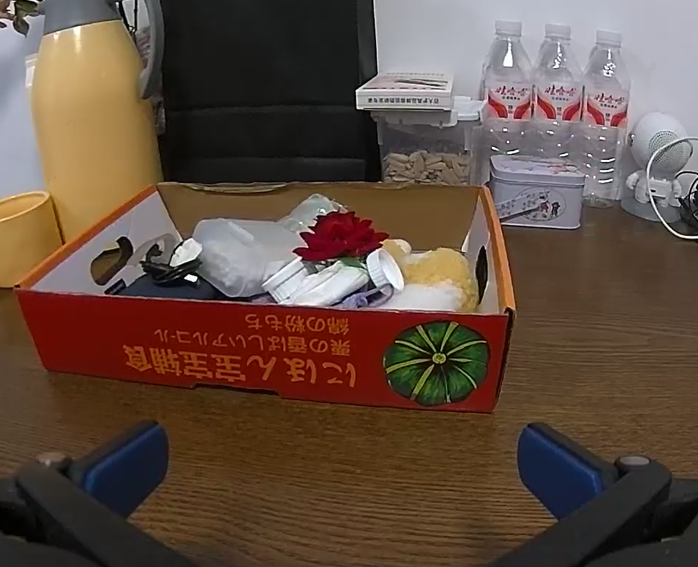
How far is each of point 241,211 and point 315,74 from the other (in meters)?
0.185

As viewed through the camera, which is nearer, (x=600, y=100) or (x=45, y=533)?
(x=45, y=533)

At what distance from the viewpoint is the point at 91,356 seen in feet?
1.125

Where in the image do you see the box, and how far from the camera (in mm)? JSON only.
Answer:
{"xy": [265, 349], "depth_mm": 312}

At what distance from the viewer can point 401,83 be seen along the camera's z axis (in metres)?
0.559

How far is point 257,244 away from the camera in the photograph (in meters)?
0.391

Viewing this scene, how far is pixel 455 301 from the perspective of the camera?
1.136ft

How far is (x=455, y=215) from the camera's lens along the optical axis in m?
0.492

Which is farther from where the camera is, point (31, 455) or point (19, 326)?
point (19, 326)

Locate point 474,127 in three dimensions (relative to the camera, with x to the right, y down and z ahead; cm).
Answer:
(13.4, -16.8, 55.2)

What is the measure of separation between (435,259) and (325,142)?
0.970 ft

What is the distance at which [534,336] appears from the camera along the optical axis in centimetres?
38.6

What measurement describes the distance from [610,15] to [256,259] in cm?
54.7

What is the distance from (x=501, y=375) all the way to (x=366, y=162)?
0.371 meters

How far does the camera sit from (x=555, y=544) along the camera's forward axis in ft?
0.205

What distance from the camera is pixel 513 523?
0.239m

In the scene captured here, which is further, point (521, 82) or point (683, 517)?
point (521, 82)

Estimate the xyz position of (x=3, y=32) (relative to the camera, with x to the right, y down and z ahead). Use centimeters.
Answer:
(-60.3, -44.5, 72.6)
